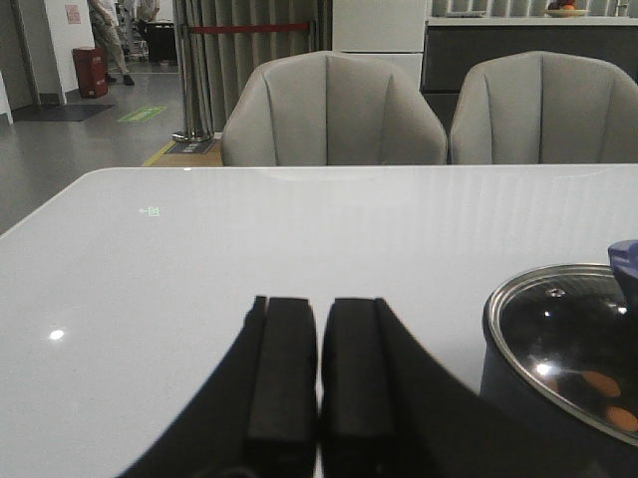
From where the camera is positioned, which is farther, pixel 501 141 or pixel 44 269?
pixel 501 141

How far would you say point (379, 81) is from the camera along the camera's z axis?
110.8 centimetres

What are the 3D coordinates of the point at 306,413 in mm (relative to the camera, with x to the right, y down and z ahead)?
(-2, 31, 78)

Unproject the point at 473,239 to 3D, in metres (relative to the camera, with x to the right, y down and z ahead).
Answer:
(0.189, 0.028, 0.606)

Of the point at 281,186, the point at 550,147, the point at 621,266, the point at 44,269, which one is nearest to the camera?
the point at 621,266

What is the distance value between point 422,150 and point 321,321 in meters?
0.698

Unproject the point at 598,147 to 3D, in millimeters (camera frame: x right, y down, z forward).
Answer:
(633, -157, 1120)

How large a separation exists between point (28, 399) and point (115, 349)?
0.230 feet

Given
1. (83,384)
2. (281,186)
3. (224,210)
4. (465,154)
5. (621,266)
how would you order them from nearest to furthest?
(621,266), (83,384), (224,210), (281,186), (465,154)

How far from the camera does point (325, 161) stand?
115.9cm

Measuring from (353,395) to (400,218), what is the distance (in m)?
0.590

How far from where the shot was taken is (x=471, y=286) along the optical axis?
503 mm

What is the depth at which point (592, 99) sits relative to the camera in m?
1.111

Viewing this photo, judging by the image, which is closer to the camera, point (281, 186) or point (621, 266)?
point (621, 266)

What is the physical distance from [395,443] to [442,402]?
1.0cm

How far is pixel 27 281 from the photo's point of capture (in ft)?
1.673

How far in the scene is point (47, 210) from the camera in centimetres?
68.5

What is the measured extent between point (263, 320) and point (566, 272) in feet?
1.029

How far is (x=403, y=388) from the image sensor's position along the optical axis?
0.078m

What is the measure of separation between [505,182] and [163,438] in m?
0.807

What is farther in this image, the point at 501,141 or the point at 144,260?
the point at 501,141

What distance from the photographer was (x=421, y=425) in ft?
0.227

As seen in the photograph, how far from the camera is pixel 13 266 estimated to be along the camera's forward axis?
0.539 m
